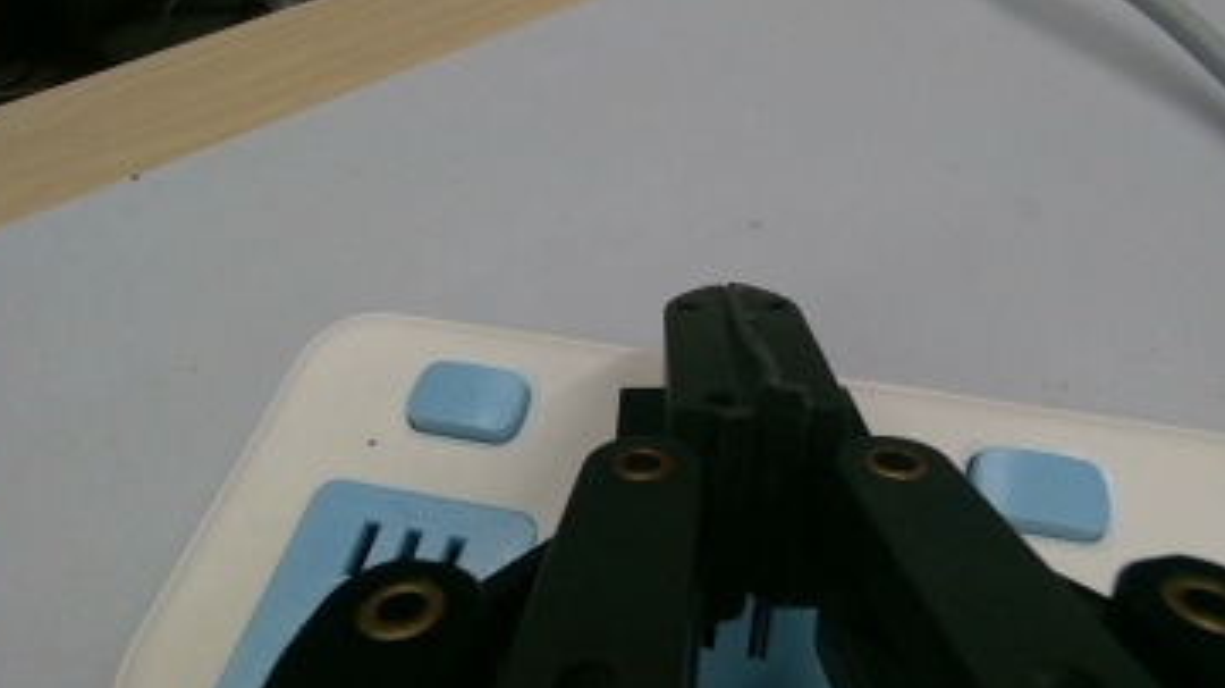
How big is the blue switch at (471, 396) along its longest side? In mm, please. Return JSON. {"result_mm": 18}
